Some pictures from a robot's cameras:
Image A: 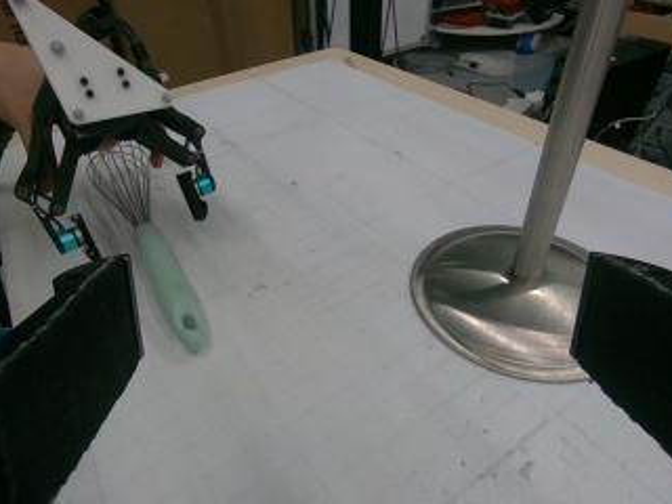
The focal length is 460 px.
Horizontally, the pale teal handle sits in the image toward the left.
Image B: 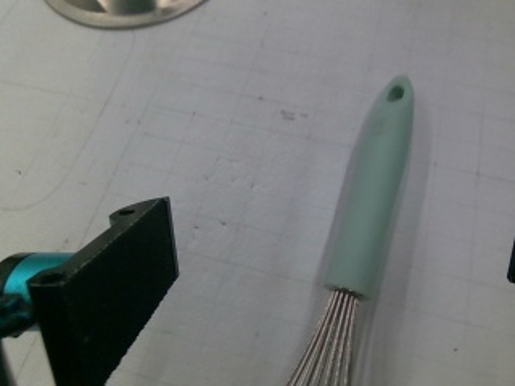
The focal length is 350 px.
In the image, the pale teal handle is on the right.
